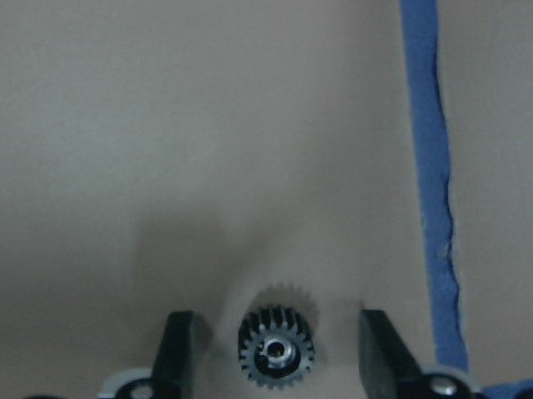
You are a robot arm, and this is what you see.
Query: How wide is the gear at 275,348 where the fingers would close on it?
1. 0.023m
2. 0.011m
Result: 1.
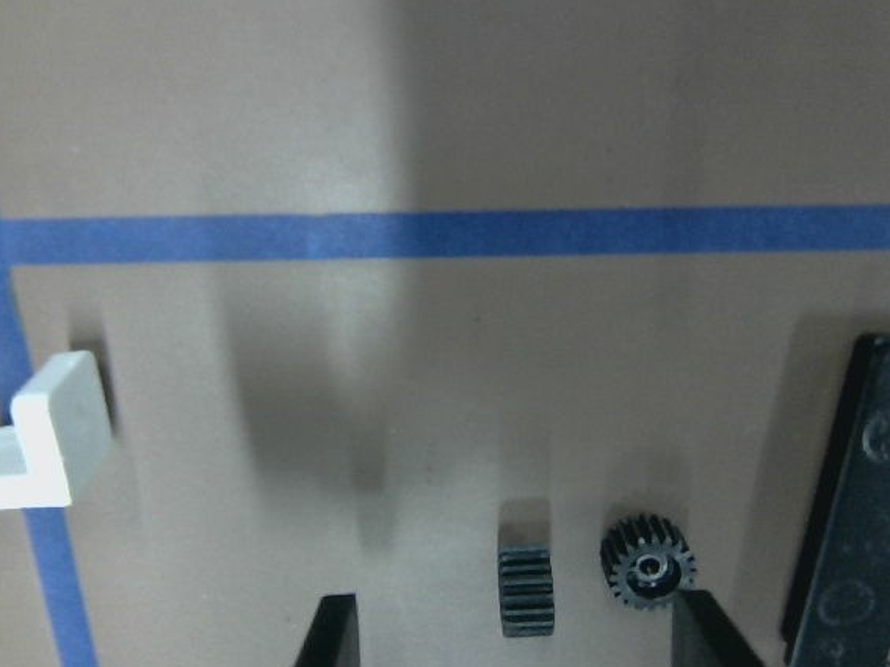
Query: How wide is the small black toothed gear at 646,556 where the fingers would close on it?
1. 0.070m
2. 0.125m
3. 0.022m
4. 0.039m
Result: 3.
